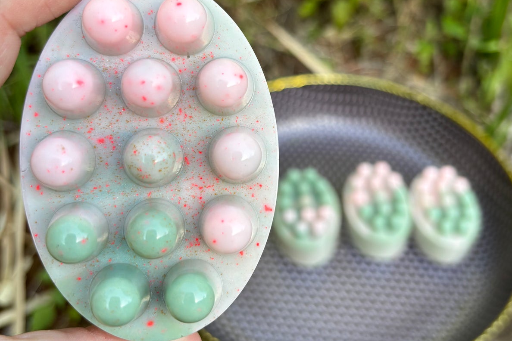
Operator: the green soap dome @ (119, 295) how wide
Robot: 0.016 m wide.
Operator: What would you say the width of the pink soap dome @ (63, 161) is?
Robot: Roughly 0.017 m.
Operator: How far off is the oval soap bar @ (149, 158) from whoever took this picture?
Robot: Maybe 0.189 m.
